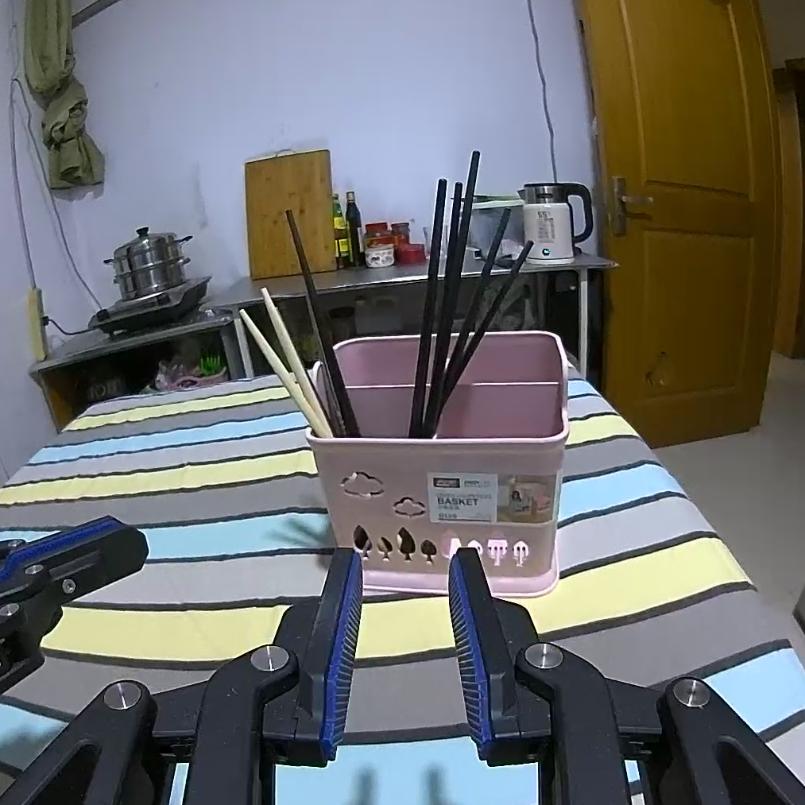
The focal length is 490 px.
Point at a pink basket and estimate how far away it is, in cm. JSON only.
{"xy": [406, 501], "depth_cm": 27.7}
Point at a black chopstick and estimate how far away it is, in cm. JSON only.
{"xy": [335, 383], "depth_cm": 29.7}
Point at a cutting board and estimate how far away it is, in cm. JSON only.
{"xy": [296, 182], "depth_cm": 148.1}
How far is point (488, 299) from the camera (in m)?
1.564
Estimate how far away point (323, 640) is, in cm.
8.6
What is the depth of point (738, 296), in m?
1.445
